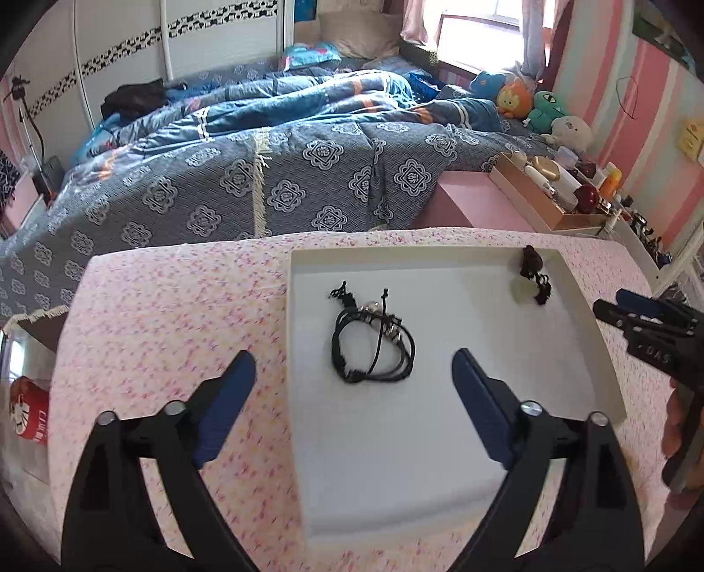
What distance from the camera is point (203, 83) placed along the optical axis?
137.9 cm

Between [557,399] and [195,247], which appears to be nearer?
[557,399]

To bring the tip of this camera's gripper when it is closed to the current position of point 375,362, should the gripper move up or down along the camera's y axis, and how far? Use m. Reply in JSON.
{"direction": "down", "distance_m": 0.031}

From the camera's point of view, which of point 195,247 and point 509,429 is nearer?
point 509,429

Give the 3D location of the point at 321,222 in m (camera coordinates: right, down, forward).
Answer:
(-0.069, -0.135, 0.619)

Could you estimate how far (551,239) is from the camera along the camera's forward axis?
34.0 cm

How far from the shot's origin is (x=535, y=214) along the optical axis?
48.4 centimetres

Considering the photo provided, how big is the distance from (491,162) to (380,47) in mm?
1767

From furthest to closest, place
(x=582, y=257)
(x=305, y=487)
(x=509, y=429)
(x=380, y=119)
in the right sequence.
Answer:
(x=380, y=119)
(x=582, y=257)
(x=305, y=487)
(x=509, y=429)

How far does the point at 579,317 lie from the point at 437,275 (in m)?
0.196

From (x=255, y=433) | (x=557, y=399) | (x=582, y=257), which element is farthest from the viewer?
(x=582, y=257)

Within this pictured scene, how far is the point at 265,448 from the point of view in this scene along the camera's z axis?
0.547 ft

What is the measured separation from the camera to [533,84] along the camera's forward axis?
76.3cm

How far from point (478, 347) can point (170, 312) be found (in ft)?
0.976

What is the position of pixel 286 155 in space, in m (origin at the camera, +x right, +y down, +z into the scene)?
(-0.126, -0.243, 0.477)

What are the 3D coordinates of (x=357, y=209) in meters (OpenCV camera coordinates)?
(0.013, -0.163, 0.613)

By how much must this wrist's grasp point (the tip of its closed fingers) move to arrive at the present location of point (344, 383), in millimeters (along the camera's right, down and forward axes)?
(-5, 45, 72)

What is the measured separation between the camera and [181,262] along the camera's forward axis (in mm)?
260

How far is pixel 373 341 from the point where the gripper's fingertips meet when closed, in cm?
9.8

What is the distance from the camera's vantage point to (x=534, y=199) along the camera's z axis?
18.79 inches

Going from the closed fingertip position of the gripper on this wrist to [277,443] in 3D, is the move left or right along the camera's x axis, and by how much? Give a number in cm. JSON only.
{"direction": "left", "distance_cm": 5.5}

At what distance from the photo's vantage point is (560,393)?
0.655 ft

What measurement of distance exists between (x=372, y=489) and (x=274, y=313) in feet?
0.557

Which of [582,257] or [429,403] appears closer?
[429,403]

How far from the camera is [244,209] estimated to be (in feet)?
1.724

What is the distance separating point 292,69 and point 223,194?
1630 mm

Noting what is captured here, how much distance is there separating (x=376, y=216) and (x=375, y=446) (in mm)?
532
